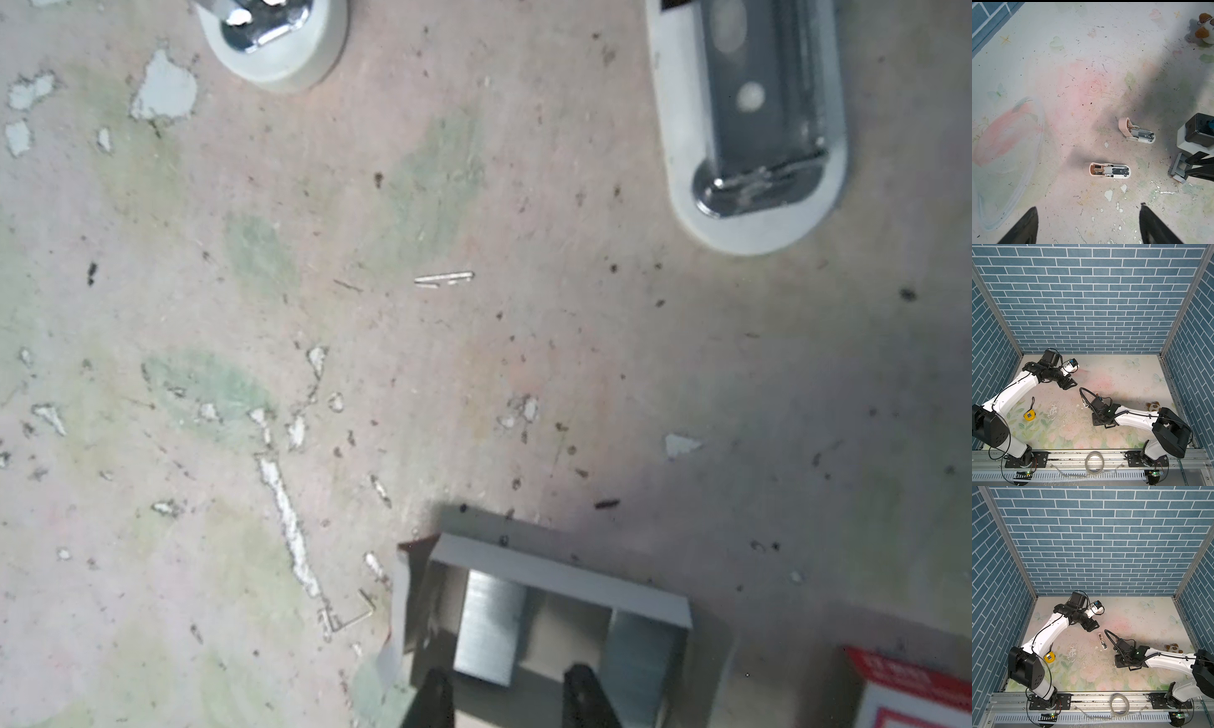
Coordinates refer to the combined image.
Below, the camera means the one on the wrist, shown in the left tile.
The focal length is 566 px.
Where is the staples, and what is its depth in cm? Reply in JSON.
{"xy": [489, 625], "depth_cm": 11.6}
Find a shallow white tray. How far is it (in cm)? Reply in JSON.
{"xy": [552, 570], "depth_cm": 11.4}
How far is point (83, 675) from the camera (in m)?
0.149
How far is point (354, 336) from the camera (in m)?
0.120
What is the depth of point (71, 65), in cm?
12.6
